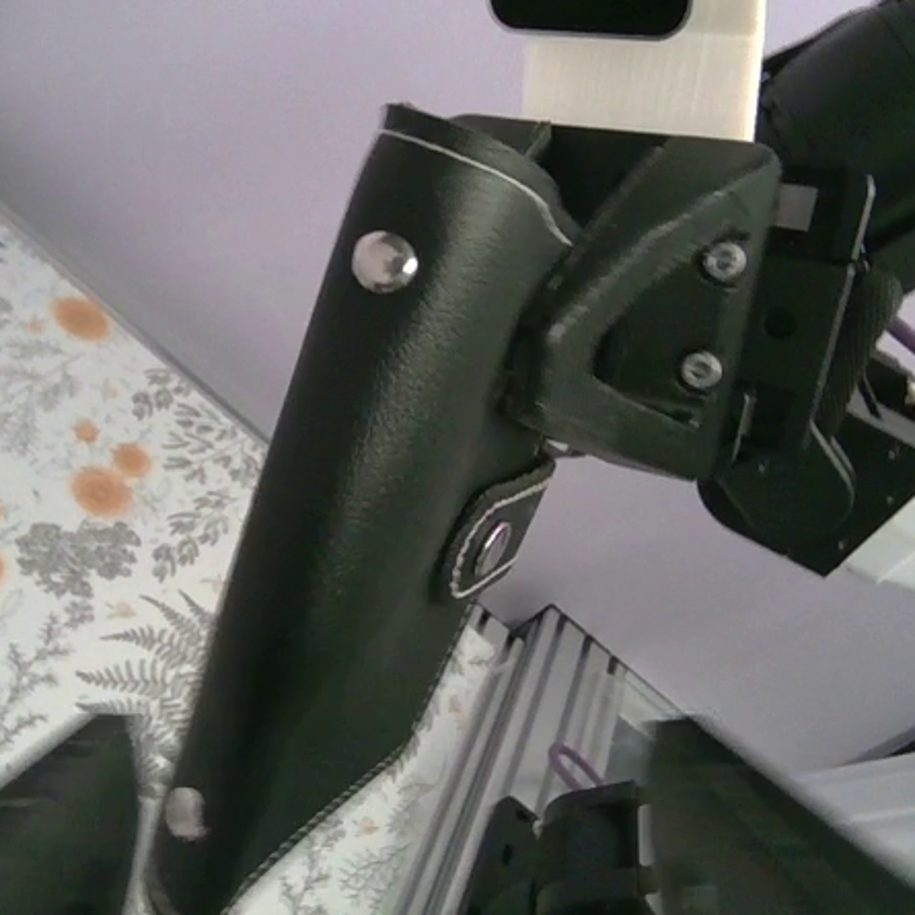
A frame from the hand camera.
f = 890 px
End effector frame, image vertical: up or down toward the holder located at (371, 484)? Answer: The gripper should go up.
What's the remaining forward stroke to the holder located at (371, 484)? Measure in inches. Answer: Something like 1.3 inches.
